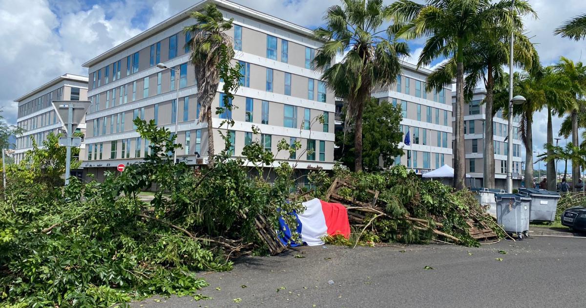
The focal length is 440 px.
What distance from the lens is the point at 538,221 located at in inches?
669

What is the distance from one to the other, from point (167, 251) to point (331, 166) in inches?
1394

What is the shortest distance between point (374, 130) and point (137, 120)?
114ft

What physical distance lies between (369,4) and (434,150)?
38.5m

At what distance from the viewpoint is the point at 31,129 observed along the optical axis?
244ft

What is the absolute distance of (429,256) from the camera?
9836mm

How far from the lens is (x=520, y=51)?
69.5 feet

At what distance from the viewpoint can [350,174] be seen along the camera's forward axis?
13.6 meters

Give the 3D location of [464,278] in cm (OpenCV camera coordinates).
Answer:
(304, 220, 777)

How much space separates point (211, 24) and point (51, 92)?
173 feet

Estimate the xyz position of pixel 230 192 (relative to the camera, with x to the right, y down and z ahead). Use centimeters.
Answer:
(-113, 70, 801)

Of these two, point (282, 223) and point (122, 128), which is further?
point (122, 128)

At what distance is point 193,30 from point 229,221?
21.1m

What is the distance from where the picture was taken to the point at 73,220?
760cm

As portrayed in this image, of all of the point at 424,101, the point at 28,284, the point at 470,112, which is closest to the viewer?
the point at 28,284

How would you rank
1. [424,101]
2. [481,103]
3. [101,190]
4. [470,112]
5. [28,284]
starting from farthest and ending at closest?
[470,112]
[424,101]
[481,103]
[101,190]
[28,284]

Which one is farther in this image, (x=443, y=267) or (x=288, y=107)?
(x=288, y=107)

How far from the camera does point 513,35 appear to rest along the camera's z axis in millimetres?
19938

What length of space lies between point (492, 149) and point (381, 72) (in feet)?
29.4

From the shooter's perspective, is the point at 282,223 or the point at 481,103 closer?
the point at 282,223

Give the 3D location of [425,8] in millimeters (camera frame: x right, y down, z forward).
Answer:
(5567, -6122, 18516)

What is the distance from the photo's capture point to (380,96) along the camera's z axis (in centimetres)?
5103

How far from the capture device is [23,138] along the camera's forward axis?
3029 inches
